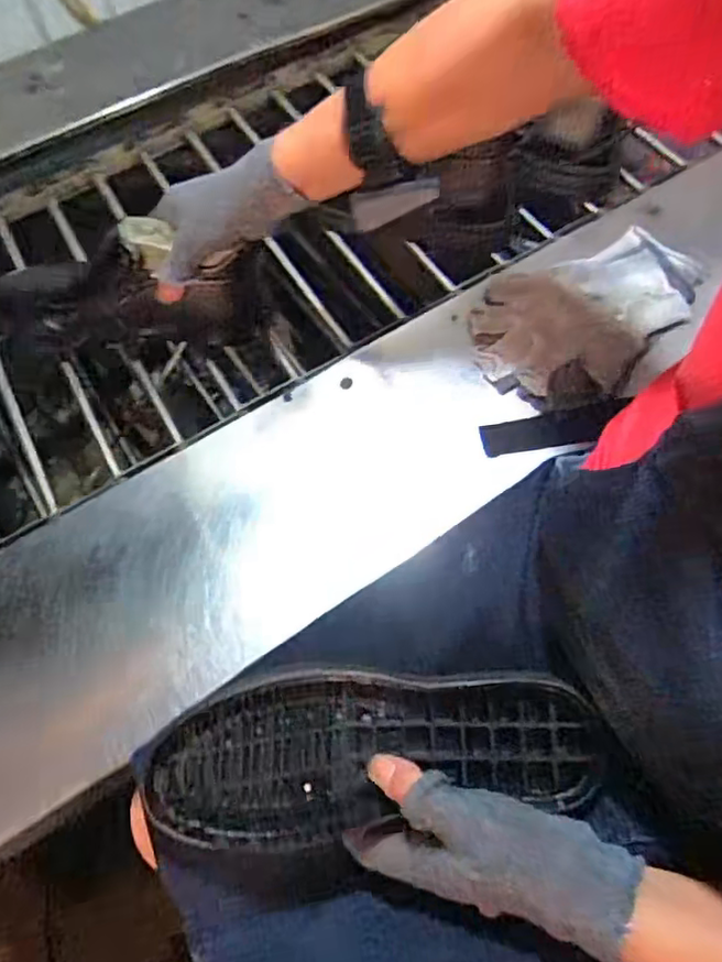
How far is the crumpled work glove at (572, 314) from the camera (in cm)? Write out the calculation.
Edges: (480, 364), (701, 280)
Real span ≈ 22.5 cm
Span in pixels = √((701 − 480)² + (364 − 280)²) = 236 px
Focal length ≈ 700 px
Distance = focal length × real span ÷ span in pixels = 700 × 22.5 ÷ 236 = 66.7 cm
